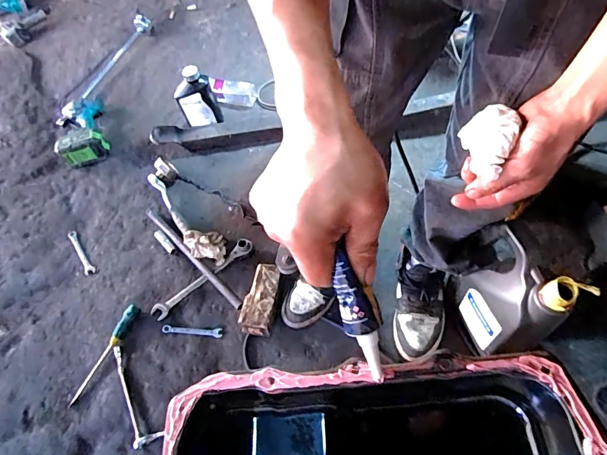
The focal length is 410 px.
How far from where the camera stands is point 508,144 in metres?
0.401

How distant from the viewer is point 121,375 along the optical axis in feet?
2.986

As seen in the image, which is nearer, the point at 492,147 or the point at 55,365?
the point at 492,147

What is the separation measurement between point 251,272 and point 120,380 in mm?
381

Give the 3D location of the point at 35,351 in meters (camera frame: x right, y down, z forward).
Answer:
(-0.633, 0.293, 0.971)

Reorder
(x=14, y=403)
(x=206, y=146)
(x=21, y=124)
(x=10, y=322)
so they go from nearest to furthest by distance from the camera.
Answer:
1. (x=14, y=403)
2. (x=10, y=322)
3. (x=206, y=146)
4. (x=21, y=124)

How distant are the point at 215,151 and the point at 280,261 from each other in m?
0.493

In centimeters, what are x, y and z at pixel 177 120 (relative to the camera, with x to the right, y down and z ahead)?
(-43.2, -36.7, 141.4)

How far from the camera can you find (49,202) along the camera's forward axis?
1.232 m

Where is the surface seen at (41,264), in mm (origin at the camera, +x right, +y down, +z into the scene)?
(-697, 100, 1093)

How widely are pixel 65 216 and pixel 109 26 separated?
105.6 centimetres

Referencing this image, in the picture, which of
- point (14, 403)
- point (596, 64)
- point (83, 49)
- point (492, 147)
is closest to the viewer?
point (596, 64)

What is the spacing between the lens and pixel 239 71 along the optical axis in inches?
59.87

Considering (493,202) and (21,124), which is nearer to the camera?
(493,202)

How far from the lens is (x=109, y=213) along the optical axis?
1194 millimetres

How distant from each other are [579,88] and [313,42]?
26.0cm

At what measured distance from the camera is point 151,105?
1501 mm

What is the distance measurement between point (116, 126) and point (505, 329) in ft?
4.408

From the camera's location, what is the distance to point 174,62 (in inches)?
63.74

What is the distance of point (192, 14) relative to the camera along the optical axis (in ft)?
5.735

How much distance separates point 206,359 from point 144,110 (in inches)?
38.36

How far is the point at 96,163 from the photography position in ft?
4.392

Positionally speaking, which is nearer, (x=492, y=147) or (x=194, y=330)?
(x=492, y=147)
